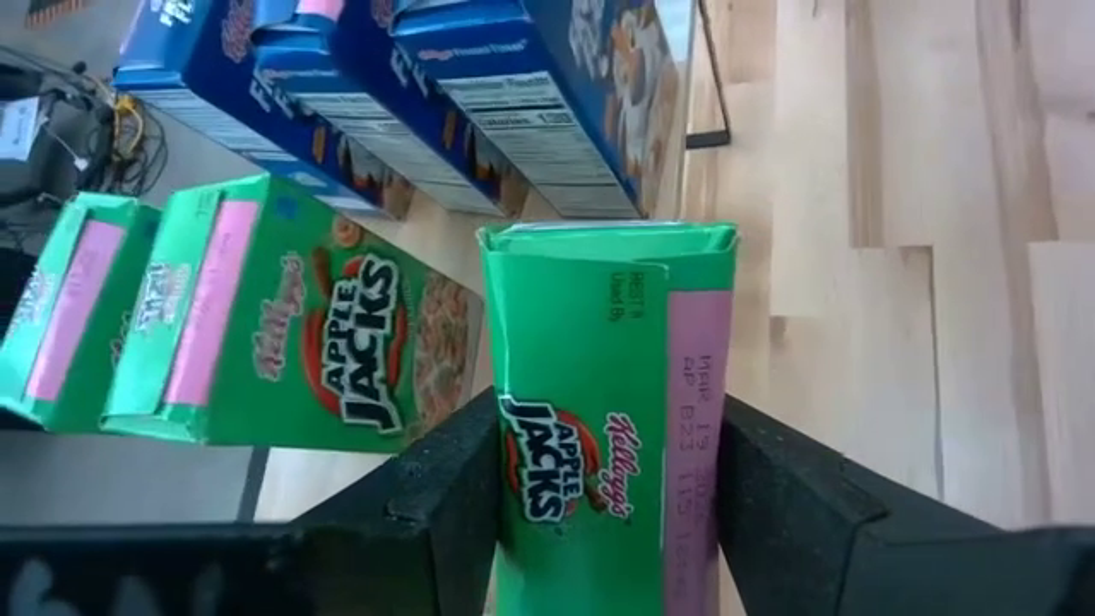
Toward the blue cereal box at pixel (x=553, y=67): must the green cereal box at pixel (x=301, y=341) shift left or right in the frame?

right

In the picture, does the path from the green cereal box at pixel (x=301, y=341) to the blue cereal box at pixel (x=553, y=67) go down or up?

up

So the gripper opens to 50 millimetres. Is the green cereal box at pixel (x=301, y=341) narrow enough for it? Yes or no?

No

